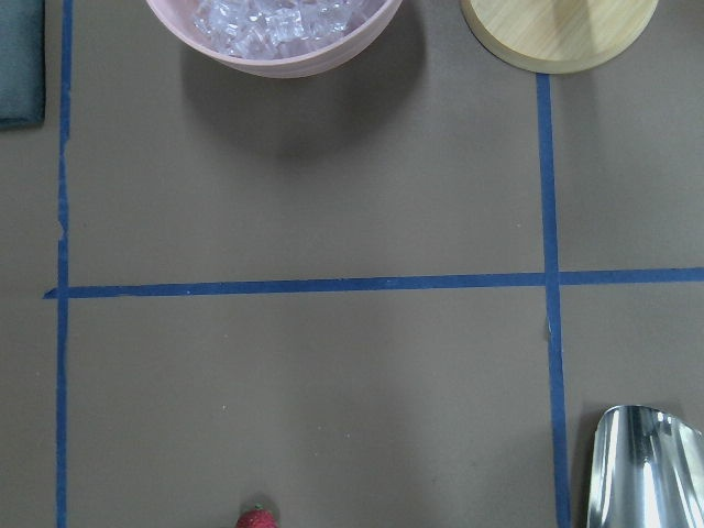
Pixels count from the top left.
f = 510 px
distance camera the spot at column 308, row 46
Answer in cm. about 36.5 cm
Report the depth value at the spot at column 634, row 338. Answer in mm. about 374 mm
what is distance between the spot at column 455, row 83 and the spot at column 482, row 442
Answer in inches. about 11.0 in
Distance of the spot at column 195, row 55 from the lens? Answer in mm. about 429 mm
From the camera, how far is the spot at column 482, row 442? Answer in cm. about 38.4 cm
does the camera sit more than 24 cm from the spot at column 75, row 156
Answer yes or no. yes
